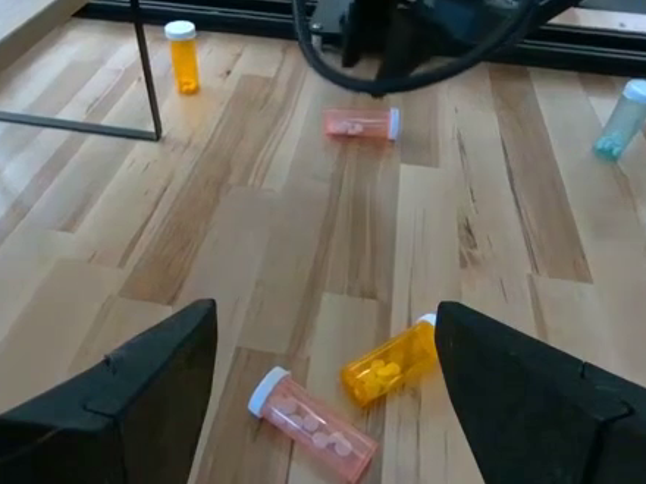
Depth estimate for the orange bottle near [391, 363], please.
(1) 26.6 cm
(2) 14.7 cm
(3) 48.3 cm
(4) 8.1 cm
(1)
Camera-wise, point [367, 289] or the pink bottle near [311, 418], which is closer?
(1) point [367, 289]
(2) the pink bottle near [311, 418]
(2)
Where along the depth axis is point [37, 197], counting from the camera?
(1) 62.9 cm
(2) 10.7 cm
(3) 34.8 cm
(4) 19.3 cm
(3)
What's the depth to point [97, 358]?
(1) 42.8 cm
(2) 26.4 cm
(2)
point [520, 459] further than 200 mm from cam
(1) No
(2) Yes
(1)
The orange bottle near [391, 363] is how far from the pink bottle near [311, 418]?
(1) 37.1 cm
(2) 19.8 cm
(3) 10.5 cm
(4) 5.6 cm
(4)
